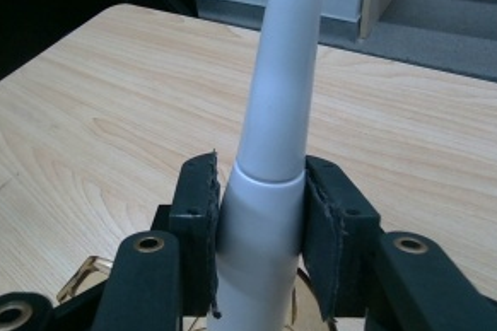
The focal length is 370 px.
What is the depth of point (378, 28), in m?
1.379
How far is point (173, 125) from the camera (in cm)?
32.1
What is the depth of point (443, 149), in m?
0.261
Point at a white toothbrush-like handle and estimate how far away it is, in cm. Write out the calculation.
Location: (272, 169)
Edge pixels: (237, 159), (305, 166)
Apparent span = √((305 - 237)² + (166 - 159)²) = 68 px
Real span ≈ 1.6 cm
Depth = focal length × real span / apparent span = 370 × 1.6 / 68 = 8.7 cm
